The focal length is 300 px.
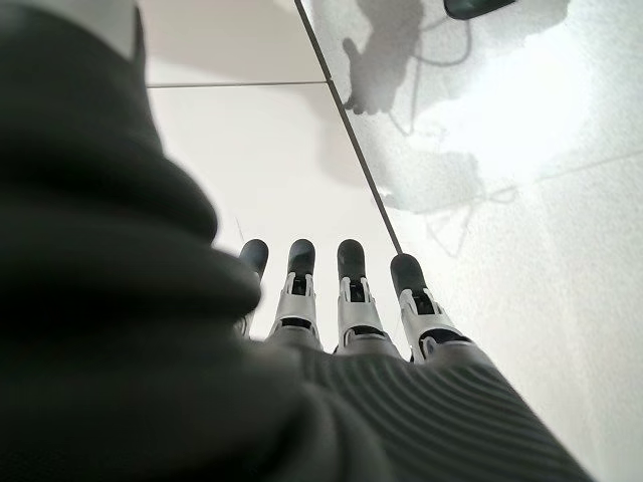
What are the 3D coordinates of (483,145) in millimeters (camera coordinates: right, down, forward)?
(305, -159, 483)

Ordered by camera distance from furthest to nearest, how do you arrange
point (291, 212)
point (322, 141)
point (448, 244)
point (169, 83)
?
point (448, 244) > point (322, 141) > point (291, 212) > point (169, 83)

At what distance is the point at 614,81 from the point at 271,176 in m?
0.487

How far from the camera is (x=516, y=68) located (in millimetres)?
431

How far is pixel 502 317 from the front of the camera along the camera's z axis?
0.576 m

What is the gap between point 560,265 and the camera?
504mm

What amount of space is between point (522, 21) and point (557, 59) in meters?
0.072

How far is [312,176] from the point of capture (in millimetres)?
397

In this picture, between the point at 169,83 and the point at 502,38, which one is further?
the point at 502,38

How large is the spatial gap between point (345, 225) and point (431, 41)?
31.7 cm

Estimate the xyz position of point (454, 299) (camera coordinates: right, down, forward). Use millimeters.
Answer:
(320, 114, 602)

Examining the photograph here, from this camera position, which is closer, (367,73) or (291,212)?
(291,212)

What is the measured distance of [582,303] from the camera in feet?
1.677

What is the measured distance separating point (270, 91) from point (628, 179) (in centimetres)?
52.8

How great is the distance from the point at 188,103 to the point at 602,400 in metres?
0.857

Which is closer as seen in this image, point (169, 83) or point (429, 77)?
point (169, 83)

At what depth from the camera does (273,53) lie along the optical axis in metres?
0.387

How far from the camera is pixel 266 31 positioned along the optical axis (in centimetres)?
38.6

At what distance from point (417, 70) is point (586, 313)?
1.673ft

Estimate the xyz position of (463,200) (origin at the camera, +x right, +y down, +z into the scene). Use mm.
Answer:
(297, -76, 527)

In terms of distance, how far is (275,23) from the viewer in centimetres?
40.8

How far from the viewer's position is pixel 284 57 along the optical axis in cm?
40.7

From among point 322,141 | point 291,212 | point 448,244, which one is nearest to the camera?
point 291,212
